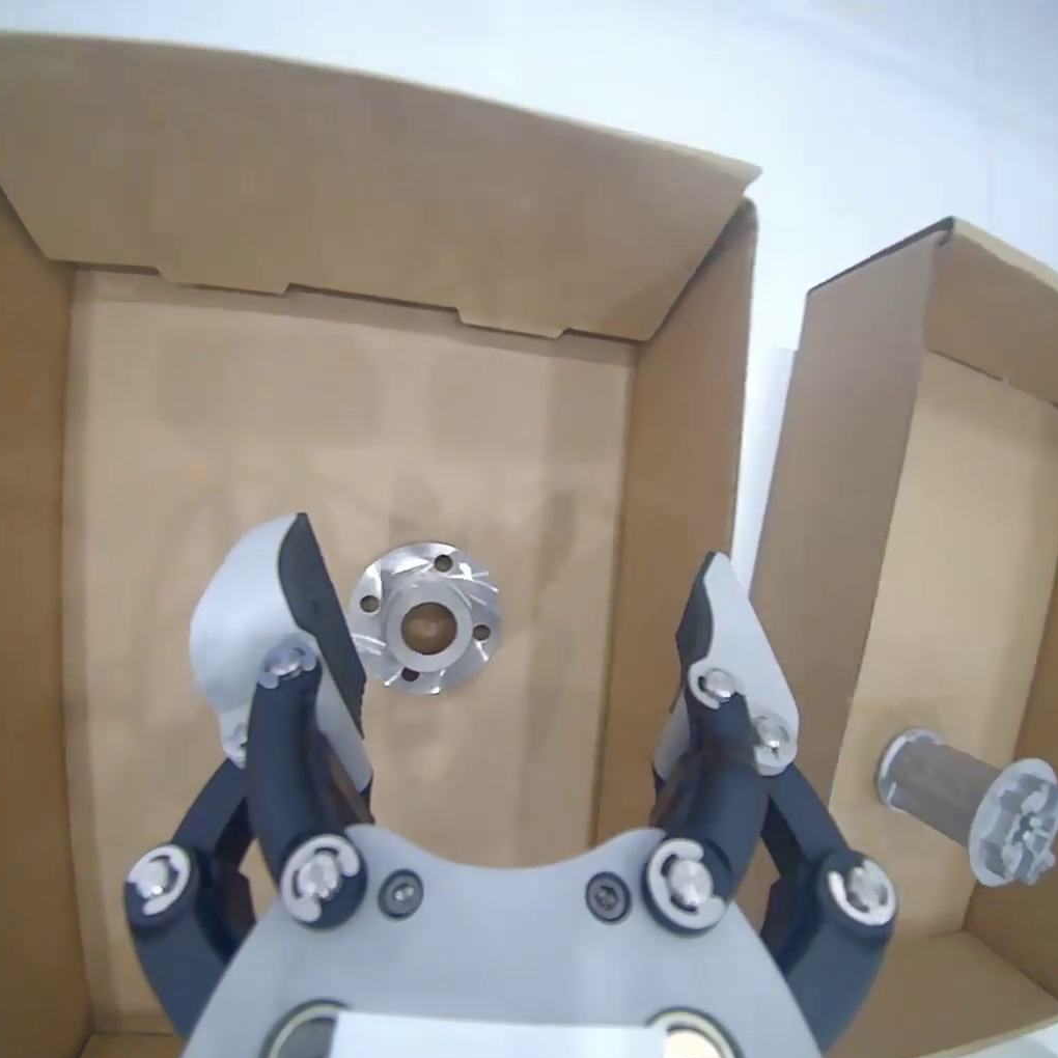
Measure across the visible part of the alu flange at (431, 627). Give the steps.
Actual span ≈ 5.7 cm
Endpoints: (392, 550), (459, 683)
Span in pixels = √((459 - 392)² + (683 - 550)²) = 149 px
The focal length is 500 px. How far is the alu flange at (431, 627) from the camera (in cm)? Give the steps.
Distance = focal length × actual span / span in pixels = 500 × 5.7 / 149 = 19.1 cm
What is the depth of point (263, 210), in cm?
14.3
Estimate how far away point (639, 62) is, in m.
0.19
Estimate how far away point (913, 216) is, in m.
0.22
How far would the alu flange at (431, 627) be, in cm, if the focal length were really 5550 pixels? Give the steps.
Distance = focal length × actual span / span in pixels = 5550 × 5.7 / 149 = 212.3 cm
